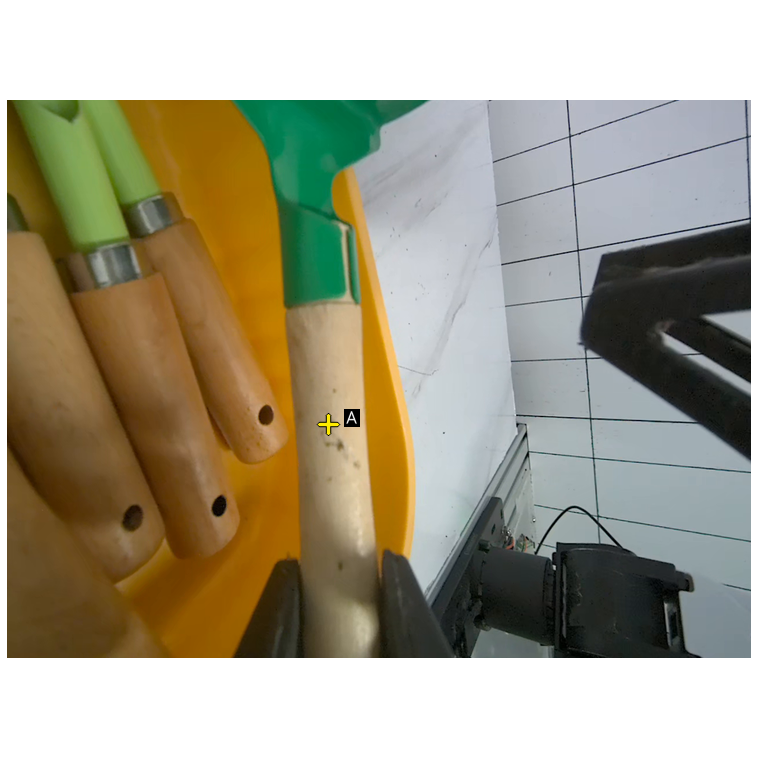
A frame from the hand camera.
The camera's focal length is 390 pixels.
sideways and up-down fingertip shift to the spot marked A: Right by 0.0 centimetres / up by 4.3 centimetres.
